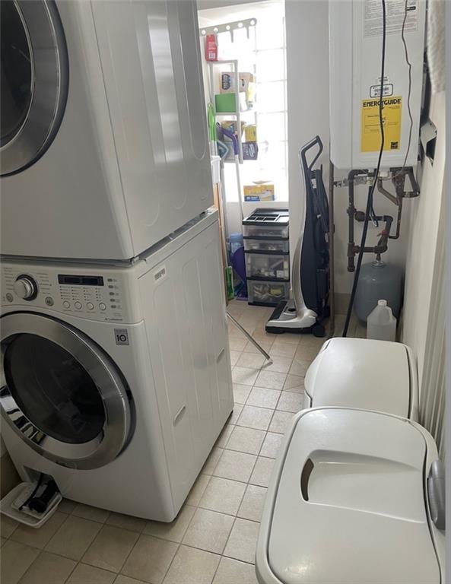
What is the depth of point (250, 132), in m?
3.148
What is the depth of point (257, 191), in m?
3.248
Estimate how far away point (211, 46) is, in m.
2.936
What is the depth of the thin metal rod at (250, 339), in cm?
249.6
